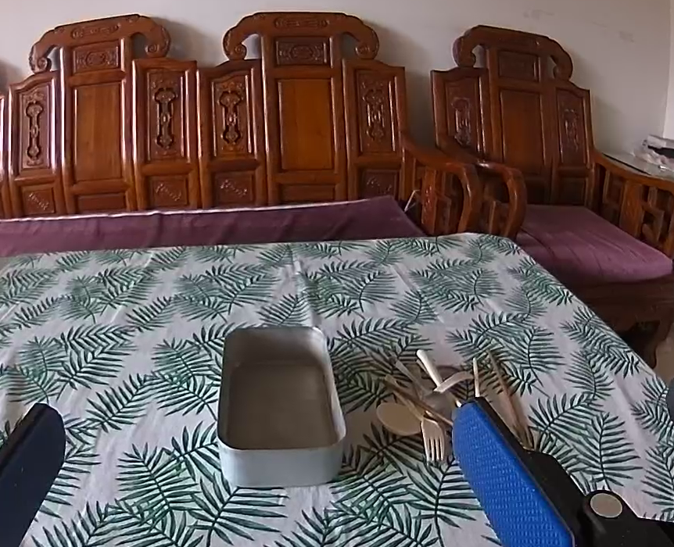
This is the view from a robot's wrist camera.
The surface at (303, 154) has a depth from the camera of 1.5 m.
In this image, the depth of the surface at (72, 202) is roughly 1.4 m.
The distance from the camera to the surface at (528, 107) is 1.6 m.
Of the two, the surface at (560, 108) and the surface at (51, 134), the farther is the surface at (560, 108).
The distance between the lens and the surface at (437, 178) is 1.3 m.
The camera's distance to the surface at (320, 12) comes out to 1.4 m.
